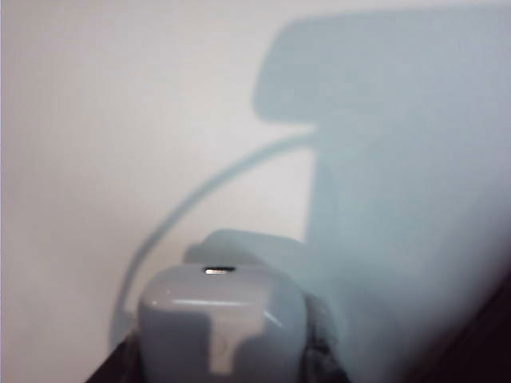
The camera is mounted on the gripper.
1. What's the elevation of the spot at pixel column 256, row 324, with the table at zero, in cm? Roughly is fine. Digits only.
3
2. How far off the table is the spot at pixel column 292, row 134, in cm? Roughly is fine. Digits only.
0
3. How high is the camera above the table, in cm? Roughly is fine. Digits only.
10
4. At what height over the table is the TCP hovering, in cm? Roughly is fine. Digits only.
2
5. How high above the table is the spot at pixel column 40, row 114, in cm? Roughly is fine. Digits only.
0
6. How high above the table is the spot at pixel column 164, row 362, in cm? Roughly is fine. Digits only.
4
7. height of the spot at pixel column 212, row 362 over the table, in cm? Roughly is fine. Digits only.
3
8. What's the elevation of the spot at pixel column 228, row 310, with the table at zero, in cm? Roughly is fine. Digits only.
3
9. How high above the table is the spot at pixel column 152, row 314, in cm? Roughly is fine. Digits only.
4
